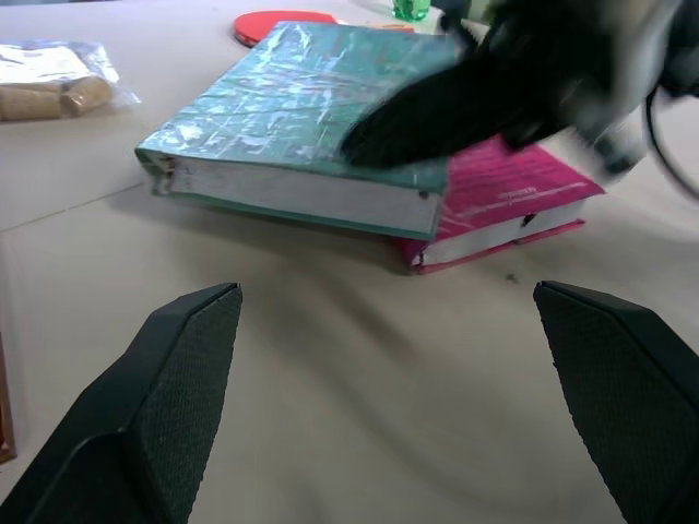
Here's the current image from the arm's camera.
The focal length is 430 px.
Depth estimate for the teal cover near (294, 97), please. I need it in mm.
That's 255mm.
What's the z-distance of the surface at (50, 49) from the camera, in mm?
That's 346mm.
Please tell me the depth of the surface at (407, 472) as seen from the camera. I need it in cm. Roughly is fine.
About 15cm.
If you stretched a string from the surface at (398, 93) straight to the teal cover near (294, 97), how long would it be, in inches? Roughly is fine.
I'd say 4in.
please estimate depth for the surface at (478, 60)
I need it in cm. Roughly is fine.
About 16cm.
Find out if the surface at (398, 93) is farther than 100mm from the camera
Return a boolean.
True
